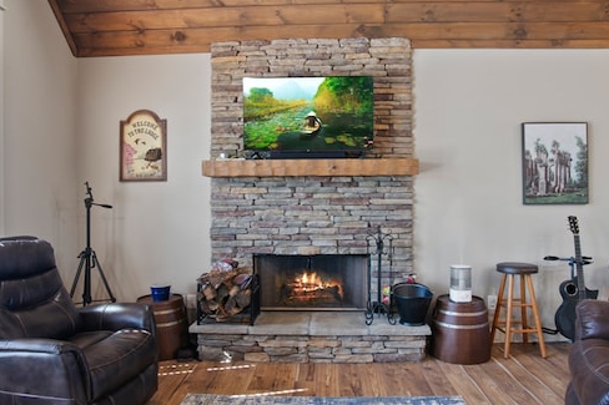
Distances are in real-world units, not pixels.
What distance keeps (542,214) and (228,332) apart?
2.90 m

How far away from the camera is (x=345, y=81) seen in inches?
140

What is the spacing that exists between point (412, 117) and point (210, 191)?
1952 millimetres

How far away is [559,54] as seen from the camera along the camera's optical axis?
12.2 ft

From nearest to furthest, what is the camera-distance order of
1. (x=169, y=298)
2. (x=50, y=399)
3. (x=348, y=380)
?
(x=50, y=399) → (x=348, y=380) → (x=169, y=298)

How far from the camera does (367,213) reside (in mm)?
3746

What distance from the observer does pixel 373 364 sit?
3.30m

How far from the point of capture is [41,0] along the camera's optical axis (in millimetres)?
3533

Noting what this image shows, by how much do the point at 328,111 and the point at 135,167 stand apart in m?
1.86

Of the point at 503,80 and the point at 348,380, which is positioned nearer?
the point at 348,380

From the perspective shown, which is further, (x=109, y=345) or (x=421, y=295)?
(x=421, y=295)

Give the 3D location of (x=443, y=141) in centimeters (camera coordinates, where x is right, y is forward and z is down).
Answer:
(126, 376, -55)

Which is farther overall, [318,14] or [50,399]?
[318,14]

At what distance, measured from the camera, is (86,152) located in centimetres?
398

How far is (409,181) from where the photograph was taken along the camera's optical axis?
12.3 feet

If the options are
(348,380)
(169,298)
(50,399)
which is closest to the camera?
(50,399)

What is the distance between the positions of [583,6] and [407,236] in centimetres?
242

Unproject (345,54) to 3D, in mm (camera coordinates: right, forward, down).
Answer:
(366, 3749, -1329)

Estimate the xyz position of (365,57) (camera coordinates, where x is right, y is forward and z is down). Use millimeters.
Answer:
(544, 3740, -1294)

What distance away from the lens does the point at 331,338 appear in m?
3.34

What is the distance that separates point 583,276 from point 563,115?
1422 mm

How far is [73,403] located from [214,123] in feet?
8.13

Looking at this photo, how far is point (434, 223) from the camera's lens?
3.76 meters
